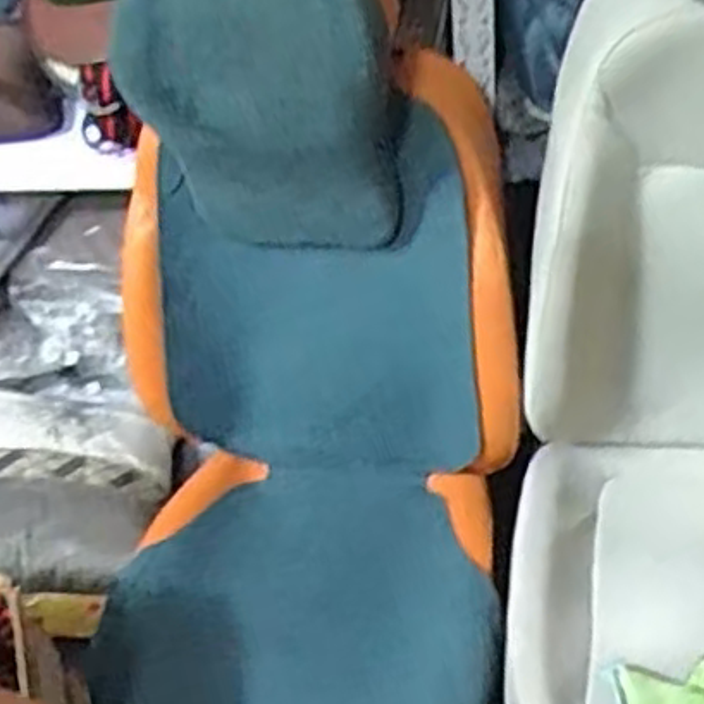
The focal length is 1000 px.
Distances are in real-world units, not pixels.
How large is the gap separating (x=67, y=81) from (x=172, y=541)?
2.148ft

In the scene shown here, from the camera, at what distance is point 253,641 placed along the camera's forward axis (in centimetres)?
134.8

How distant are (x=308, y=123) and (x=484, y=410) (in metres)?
0.477

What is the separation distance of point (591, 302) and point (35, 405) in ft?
3.274

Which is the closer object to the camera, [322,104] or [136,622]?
[322,104]

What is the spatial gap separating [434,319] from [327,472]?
312mm

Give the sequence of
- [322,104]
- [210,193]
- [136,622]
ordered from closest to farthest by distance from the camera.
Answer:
[322,104]
[210,193]
[136,622]

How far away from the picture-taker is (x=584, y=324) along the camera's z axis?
4.024 ft

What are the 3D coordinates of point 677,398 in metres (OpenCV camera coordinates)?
(0.409, 0.058, 1.236)

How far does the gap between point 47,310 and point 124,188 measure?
27.1 cm

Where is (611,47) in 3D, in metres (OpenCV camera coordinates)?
(0.252, -0.295, 0.966)

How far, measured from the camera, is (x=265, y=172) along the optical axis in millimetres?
1137

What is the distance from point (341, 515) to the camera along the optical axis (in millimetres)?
1446

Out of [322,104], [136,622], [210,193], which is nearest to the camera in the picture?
[322,104]

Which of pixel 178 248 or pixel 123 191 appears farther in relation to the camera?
pixel 123 191

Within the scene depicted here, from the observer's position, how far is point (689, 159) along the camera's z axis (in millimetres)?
1078

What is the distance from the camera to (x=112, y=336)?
163.1 centimetres

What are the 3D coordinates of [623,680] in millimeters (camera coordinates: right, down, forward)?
(290, 351, 1041)

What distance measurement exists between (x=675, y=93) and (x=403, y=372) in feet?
1.767

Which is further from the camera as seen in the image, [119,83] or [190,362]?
[190,362]

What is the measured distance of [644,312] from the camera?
1.195 metres

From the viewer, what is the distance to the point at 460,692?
1227 mm

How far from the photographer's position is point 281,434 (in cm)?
147.2
